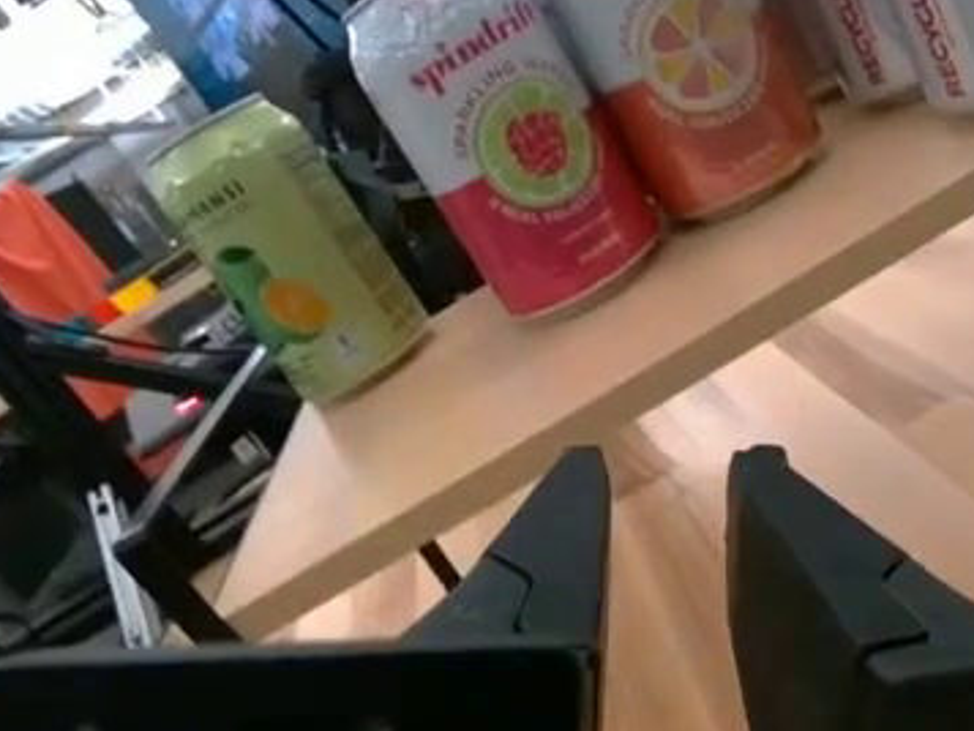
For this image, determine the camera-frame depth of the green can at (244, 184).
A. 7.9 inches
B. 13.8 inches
B.
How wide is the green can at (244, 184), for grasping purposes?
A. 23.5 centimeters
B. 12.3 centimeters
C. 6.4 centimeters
C.
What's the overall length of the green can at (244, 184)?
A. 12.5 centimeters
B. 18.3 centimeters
A.
